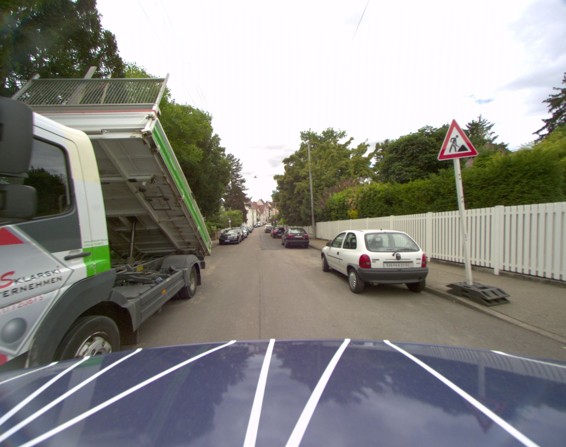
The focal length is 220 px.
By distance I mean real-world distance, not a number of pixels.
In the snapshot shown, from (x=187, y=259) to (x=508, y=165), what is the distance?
8490mm

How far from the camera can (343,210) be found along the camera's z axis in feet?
50.4

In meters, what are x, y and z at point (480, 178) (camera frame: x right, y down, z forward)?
(5.53, -1.25, 6.54)

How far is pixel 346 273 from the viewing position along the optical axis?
5.27 meters

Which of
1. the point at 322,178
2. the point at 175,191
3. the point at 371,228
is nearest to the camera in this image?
the point at 175,191

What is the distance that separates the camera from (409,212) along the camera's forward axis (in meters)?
9.58

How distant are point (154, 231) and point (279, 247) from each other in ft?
40.8

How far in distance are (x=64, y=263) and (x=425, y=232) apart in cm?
910

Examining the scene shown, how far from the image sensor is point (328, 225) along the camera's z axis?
1850 centimetres

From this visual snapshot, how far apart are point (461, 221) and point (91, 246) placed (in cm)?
820

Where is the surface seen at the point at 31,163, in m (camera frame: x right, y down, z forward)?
(-2.35, -0.56, 1.97)

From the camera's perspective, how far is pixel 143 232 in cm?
484

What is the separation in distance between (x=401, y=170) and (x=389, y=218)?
3991 mm

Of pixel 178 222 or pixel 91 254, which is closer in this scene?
pixel 91 254

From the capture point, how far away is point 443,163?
4.28m

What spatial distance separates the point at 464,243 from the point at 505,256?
43.1 inches

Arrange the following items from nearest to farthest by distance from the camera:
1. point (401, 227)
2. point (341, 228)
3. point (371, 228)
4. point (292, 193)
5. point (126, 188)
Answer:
point (126, 188) → point (401, 227) → point (371, 228) → point (341, 228) → point (292, 193)

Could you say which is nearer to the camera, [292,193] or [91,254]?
[91,254]

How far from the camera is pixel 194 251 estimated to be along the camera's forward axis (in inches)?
229

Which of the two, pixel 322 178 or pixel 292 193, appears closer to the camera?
pixel 322 178

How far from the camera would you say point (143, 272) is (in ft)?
14.1

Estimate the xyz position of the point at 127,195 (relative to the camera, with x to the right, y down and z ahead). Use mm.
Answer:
(-2681, -476, 3694)

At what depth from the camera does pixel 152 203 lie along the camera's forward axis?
13.4ft
